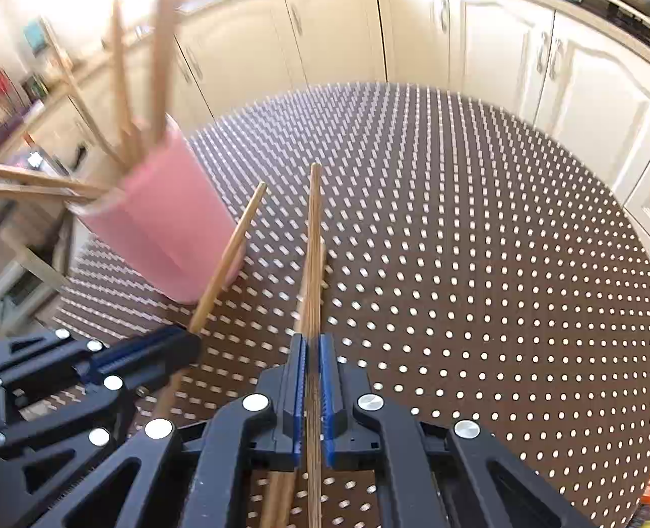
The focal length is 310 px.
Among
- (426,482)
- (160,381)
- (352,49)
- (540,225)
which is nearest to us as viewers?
(426,482)

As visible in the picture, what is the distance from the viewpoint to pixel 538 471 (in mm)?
116

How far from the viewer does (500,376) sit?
0.15 metres

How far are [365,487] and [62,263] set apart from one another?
695 mm

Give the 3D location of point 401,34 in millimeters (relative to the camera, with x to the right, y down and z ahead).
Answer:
(345, -996, 1051)

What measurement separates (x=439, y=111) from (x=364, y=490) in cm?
33.7

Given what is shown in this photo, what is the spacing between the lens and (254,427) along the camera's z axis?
0.07 meters

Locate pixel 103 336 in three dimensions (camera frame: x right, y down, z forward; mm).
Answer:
(-188, 62, 210)

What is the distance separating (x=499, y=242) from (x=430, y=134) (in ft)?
0.43

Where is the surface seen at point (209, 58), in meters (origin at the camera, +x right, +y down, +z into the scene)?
(-0.398, -0.725, 0.862)

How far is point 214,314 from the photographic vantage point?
8.04 inches

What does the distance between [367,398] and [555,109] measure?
3.478ft

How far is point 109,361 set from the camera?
0.380ft

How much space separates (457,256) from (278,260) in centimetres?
12.5

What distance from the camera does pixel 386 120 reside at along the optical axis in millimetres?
287

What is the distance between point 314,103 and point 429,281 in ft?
0.82

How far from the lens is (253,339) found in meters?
0.19

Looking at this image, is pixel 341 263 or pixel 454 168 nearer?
pixel 341 263

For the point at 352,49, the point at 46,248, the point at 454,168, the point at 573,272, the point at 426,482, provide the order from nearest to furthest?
1. the point at 426,482
2. the point at 573,272
3. the point at 454,168
4. the point at 46,248
5. the point at 352,49

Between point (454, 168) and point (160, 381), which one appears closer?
point (160, 381)

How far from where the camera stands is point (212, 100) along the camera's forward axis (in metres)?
0.99

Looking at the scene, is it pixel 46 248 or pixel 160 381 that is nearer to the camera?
pixel 160 381

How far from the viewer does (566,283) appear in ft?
0.56
